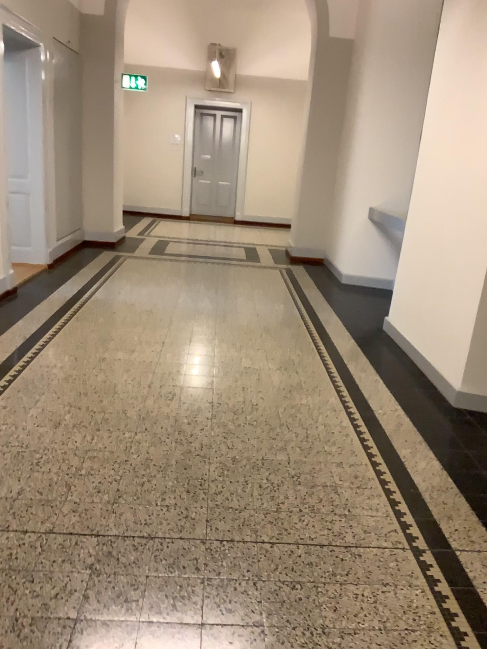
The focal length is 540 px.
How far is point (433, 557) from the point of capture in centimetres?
212

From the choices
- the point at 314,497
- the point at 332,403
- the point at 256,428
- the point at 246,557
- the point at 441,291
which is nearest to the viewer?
the point at 246,557

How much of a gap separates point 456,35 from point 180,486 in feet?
11.5

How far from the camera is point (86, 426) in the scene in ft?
9.44

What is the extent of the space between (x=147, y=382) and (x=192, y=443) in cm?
78

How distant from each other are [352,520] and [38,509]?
1313 millimetres

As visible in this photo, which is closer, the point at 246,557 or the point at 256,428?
the point at 246,557

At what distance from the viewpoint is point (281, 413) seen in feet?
10.6

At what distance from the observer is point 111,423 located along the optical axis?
292 cm

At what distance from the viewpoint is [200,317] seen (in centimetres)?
488

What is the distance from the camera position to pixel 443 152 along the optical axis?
3877 mm

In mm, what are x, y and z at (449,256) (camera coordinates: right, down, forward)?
(1417, -461, 3758)

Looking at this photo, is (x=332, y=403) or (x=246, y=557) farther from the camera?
(x=332, y=403)

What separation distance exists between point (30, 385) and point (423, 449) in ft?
7.60

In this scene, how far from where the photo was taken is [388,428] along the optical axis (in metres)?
3.13

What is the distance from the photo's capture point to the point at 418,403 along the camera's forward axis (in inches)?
137

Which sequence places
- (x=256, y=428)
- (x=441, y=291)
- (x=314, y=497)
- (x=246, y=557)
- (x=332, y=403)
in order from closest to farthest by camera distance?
1. (x=246, y=557)
2. (x=314, y=497)
3. (x=256, y=428)
4. (x=332, y=403)
5. (x=441, y=291)

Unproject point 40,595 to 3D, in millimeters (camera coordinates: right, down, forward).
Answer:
(-680, 911, 1807)

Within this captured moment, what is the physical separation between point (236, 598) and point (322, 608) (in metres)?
0.30

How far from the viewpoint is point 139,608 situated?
1.78 meters

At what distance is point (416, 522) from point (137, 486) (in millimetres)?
1225

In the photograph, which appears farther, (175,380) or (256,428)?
(175,380)

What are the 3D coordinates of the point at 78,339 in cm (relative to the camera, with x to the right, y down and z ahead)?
(-125, 13, 409)
